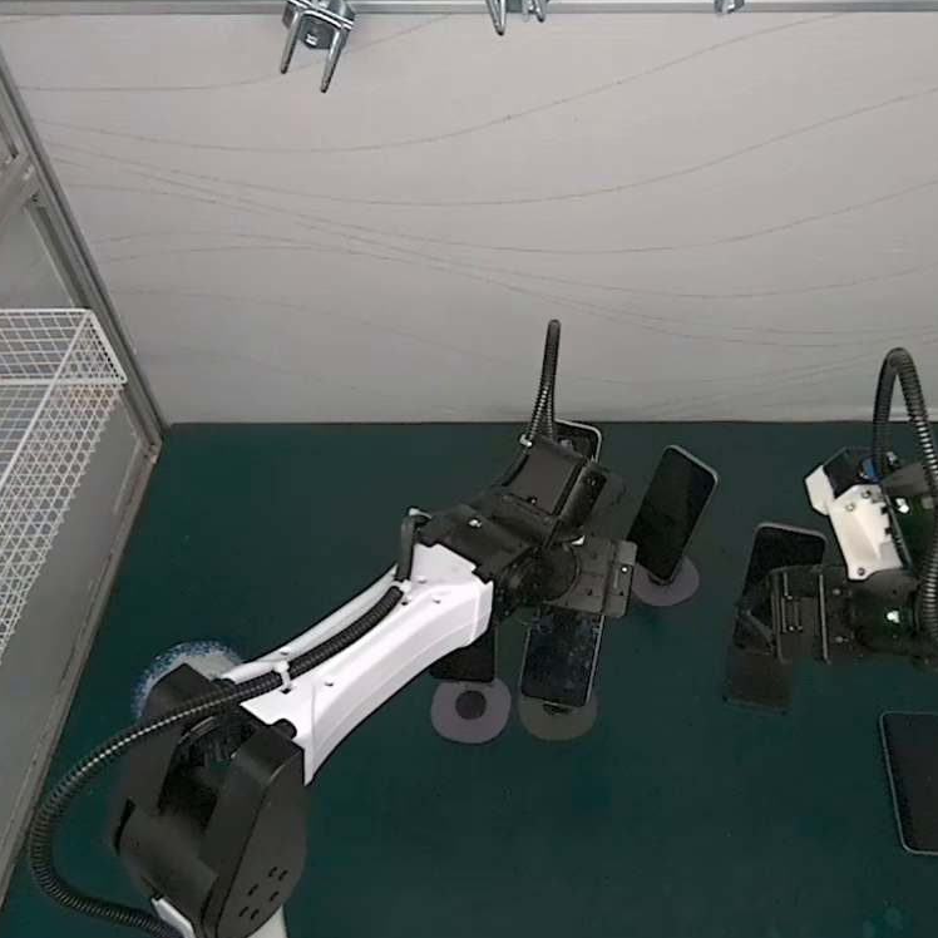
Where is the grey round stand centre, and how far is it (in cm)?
(552, 721), 97.0 cm
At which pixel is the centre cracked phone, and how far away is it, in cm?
(564, 667), 91.6 cm
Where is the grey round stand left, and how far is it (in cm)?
(468, 710), 98.1 cm
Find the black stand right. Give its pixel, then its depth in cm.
(761, 677), 101.6 cm
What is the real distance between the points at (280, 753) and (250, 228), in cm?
75.6
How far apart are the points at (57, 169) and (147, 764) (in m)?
0.772
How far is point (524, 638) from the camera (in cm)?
91.0
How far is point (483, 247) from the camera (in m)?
1.090
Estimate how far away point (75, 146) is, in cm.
95.1
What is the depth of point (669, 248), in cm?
104.6
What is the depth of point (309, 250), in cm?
107.4
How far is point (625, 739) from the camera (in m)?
0.944
